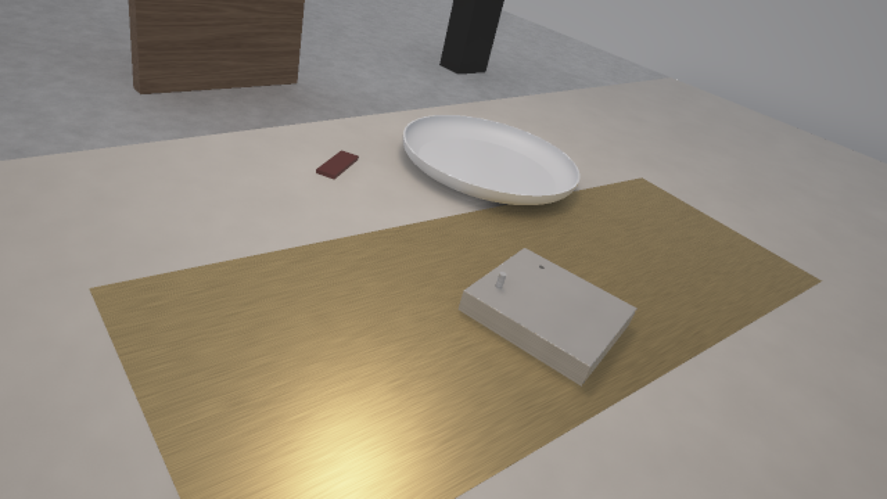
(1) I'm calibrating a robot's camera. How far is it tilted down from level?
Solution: about 31°
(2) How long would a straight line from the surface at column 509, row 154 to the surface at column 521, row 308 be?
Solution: about 36 cm
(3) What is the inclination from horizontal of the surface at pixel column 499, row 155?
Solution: about 0°
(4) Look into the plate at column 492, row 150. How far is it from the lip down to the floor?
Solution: about 2 cm
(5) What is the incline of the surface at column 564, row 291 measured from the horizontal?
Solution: about 0°
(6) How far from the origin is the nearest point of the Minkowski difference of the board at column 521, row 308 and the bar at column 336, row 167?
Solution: about 21 cm
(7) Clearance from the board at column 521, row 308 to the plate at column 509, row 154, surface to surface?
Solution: about 10 cm
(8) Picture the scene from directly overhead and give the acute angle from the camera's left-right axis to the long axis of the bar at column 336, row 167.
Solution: about 74°
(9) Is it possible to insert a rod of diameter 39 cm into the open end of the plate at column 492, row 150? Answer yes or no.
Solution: no
